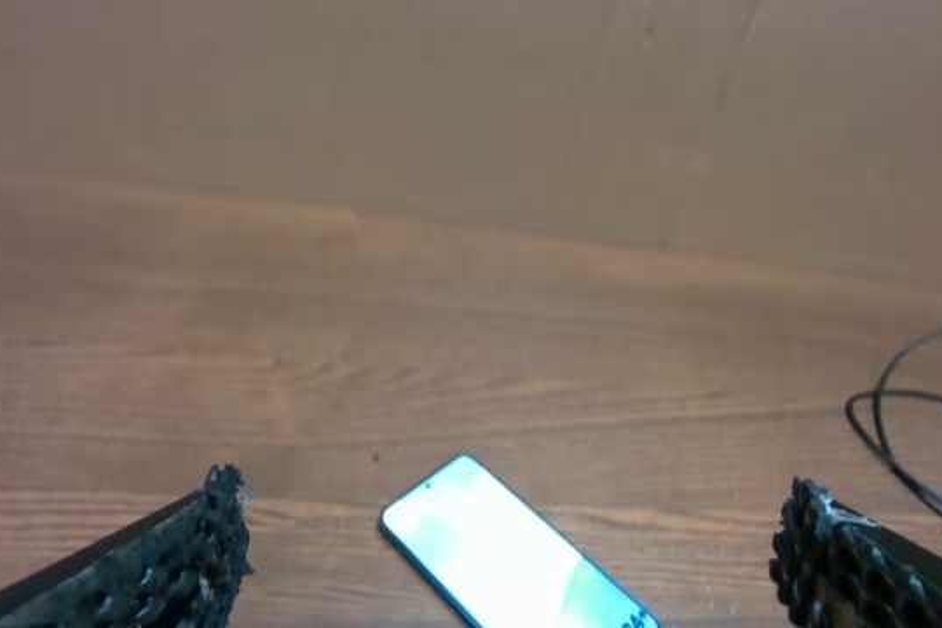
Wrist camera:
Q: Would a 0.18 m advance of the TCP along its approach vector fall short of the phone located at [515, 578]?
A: no
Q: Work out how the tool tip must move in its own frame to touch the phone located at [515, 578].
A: 0.002 m to the left; 0.197 m down; 0.147 m forward
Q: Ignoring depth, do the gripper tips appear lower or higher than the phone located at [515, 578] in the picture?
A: higher
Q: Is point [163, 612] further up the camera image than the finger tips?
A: no
